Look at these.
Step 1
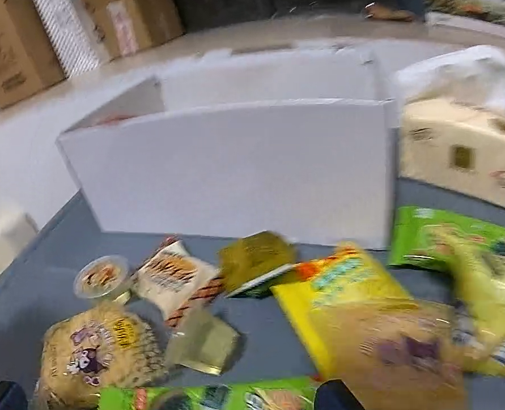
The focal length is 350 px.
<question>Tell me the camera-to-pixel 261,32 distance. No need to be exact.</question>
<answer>The camera is 60 cm from pixel 261,32.</answer>
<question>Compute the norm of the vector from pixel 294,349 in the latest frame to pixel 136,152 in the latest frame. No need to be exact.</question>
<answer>The distance is about 19 cm.</answer>
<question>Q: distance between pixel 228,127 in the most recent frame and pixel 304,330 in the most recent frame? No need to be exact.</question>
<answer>Straight line: 14 cm.</answer>
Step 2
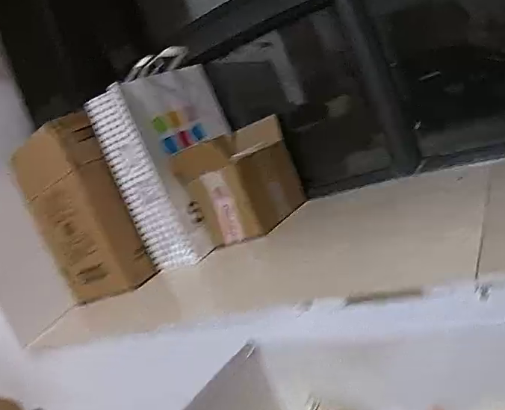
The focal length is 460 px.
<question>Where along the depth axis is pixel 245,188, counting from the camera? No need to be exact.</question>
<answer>That's 87 cm.</answer>
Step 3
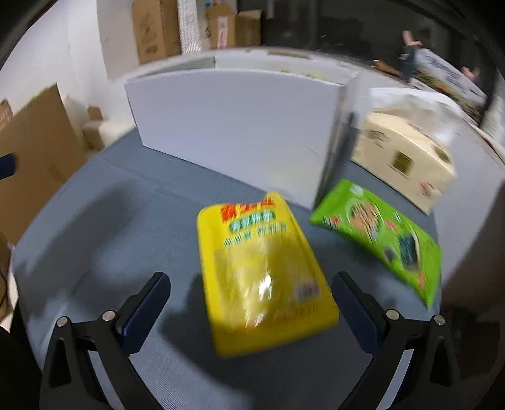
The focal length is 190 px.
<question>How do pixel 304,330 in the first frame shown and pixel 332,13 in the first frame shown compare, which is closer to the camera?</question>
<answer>Pixel 304,330 in the first frame shown, by the look of it.</answer>
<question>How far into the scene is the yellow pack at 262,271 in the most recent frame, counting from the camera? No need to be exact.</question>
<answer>I'd estimate 13 cm.</answer>
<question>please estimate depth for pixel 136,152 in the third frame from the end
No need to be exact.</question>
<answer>Pixel 136,152 in the third frame from the end sits about 27 cm away.</answer>
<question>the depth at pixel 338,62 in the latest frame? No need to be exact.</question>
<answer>Maybe 23 cm.</answer>
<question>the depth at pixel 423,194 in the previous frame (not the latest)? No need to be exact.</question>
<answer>About 73 cm from the camera.</answer>
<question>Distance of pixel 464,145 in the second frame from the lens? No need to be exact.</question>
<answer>Looks like 87 cm.</answer>
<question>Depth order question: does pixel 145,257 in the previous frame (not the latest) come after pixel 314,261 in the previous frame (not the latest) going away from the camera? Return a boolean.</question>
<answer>true</answer>
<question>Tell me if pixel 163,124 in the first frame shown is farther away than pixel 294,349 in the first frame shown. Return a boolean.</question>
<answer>true</answer>
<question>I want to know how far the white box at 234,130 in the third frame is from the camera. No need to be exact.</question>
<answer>The depth is 16 cm.</answer>
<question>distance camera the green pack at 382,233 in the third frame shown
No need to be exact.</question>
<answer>The camera is 14 cm from the green pack at 382,233 in the third frame shown.</answer>
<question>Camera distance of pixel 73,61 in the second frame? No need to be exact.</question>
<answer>Roughly 120 cm from the viewpoint.</answer>
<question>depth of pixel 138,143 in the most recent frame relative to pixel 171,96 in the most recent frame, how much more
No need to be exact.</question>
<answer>Roughly 12 cm.</answer>
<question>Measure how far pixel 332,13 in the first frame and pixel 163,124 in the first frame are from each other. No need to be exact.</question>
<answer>Roughly 80 cm.</answer>
